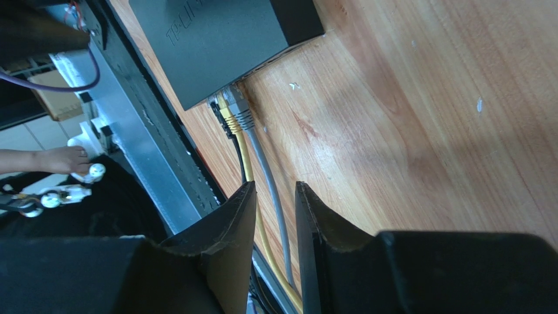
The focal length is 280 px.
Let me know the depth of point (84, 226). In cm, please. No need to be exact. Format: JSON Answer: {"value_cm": 86}
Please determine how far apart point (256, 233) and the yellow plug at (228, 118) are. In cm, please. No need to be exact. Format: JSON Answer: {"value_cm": 18}
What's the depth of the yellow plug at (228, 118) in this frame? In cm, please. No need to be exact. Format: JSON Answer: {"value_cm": 21}
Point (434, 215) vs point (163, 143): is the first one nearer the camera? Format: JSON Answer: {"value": true}
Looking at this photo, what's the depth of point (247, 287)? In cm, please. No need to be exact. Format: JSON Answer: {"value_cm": 11}
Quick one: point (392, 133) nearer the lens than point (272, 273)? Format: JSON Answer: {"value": true}
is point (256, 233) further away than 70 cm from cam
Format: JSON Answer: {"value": false}
